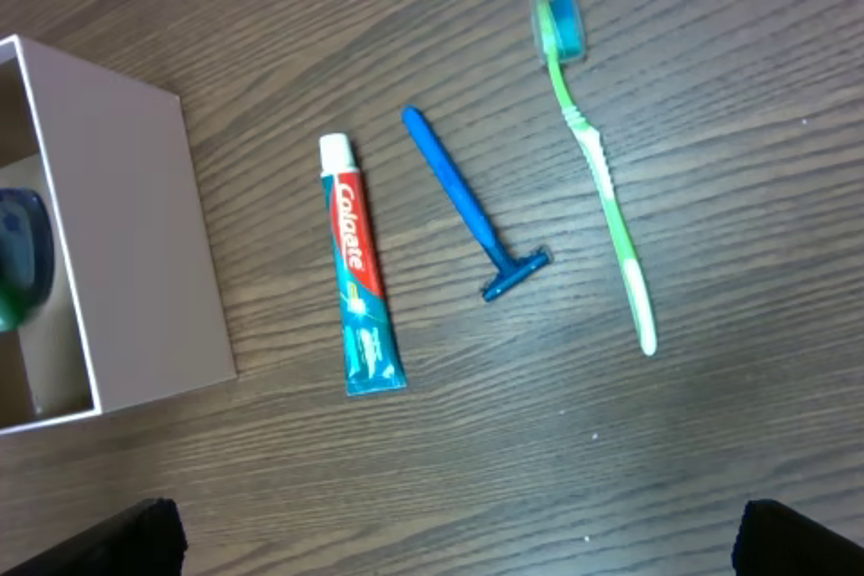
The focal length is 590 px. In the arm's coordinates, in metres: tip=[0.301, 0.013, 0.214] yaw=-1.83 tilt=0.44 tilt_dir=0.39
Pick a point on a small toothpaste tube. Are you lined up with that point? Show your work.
Small toothpaste tube: at (373, 368)
Where the gripper would land: (569, 353)
Offset right in the picture ≈ -0.109 m
Offset up in the picture ≈ -0.011 m
Picture right, in the arm's axes = (cos(yaw), sin(yaw)) = (cos(-1.83), sin(-1.83)) = (-0.256, -0.967)
Picture up, in the arm's axes = (-sin(yaw), cos(yaw)) = (0.967, -0.256)
Move = offset right × picture right + offset up × picture up = -0.109 × (-0.256, -0.967) + (-0.011) × (0.967, -0.256) = (0.017, 0.108) m
Goal = tip + move = (0.301, 0.013) + (0.017, 0.108) = (0.318, 0.121) m
Distance to move = √(0.017² + 0.108²) = 0.109 m
Lined up (within 0.02 m)? 0.109 ≥ 0.02, so no
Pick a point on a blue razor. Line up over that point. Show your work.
Blue razor: at (517, 270)
Where the gripper would land: (569, 353)
Offset right in the picture ≈ -0.027 m
Offset up in the picture ≈ 0.044 m
Picture right, in the arm's axes = (cos(yaw), sin(yaw)) = (cos(-1.83), sin(-1.83)) = (-0.256, -0.967)
Picture up, in the arm's axes = (-sin(yaw), cos(yaw)) = (0.967, -0.256)
Move = offset right × picture right + offset up × picture up = -0.027 × (-0.256, -0.967) + 0.044 × (0.967, -0.256) = (0.049, 0.015) m
Goal = tip + move = (0.301, 0.013) + (0.049, 0.015) = (0.350, 0.028) m
Distance to move = √(0.049² + 0.015²) = 0.051 m
Lined up to begin with (within 0.02 m)? 0.051 ≥ 0.02, so no
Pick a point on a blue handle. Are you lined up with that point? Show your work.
Blue handle: at (422, 134)
Where the gripper would land: (569, 353)
Offset right in the picture ≈ -0.080 m
Offset up in the picture ≈ 0.118 m
Picture right, in the arm's axes = (cos(yaw), sin(yaw)) = (cos(-1.83), sin(-1.83)) = (-0.256, -0.967)
Picture up, in the arm's axes = (-sin(yaw), cos(yaw)) = (0.967, -0.256)
Move = offset right × picture right + offset up × picture up = -0.080 × (-0.256, -0.967) + 0.118 × (0.967, -0.256) = (0.135, 0.047) m
Goal = tip + move = (0.301, 0.013) + (0.135, 0.047) = (0.436, 0.060) m
Distance to move = √(0.135² + 0.047²) = 0.143 m
Lined up (within 0.02 m)? 0.143 ≥ 0.02, so no
